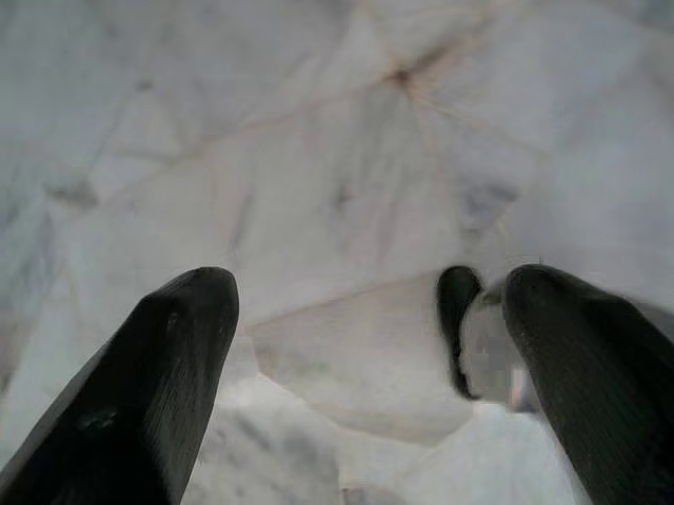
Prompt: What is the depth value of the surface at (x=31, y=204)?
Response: approximately 84.6 cm

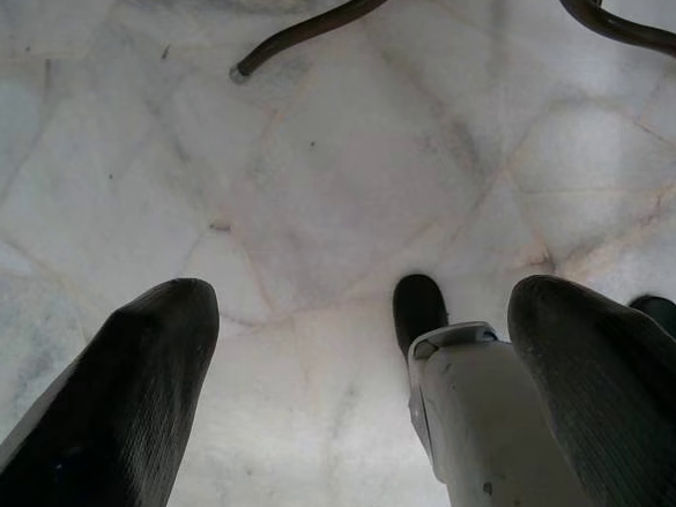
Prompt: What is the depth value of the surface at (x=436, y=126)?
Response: approximately 66.7 cm

